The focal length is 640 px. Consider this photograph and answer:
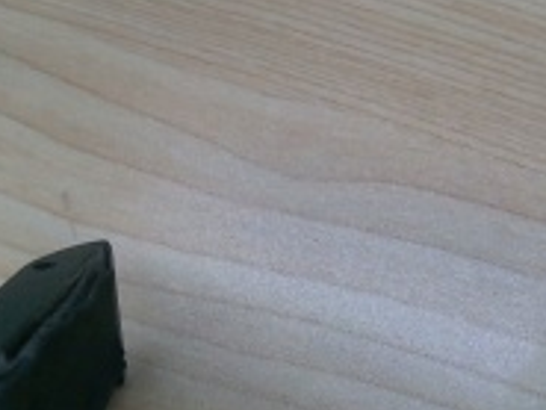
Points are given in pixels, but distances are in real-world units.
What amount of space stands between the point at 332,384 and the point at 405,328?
1.5 centimetres

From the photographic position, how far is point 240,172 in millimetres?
121

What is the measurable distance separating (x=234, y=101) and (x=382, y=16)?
39 mm

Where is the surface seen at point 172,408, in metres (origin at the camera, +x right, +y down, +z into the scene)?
(-0.015, 0.032, 0.099)

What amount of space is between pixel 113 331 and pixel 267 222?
3.8 centimetres

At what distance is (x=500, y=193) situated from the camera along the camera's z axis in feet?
0.378

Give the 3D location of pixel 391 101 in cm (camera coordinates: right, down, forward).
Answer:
(2.4, -2.0, 12.7)

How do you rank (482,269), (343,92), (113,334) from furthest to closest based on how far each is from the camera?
(343,92) > (482,269) > (113,334)

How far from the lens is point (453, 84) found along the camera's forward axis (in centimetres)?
12.8

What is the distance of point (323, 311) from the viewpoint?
106 mm

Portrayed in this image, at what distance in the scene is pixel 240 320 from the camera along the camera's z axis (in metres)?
0.106

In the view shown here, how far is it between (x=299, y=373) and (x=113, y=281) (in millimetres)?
34

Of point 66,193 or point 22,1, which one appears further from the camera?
point 22,1

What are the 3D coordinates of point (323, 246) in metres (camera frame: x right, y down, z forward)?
(0.009, 0.007, 0.112)

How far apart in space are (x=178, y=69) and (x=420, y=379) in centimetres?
7.8

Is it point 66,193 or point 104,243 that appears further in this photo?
point 66,193

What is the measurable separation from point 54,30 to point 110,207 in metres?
0.047

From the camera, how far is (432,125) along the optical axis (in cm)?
12.4

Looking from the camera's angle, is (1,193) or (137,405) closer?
(137,405)

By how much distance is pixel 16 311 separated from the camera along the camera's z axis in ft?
0.231

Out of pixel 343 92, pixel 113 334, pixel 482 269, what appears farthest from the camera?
pixel 343 92

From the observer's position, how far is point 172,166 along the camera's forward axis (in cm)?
12.2

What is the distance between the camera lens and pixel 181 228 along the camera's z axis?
0.115m
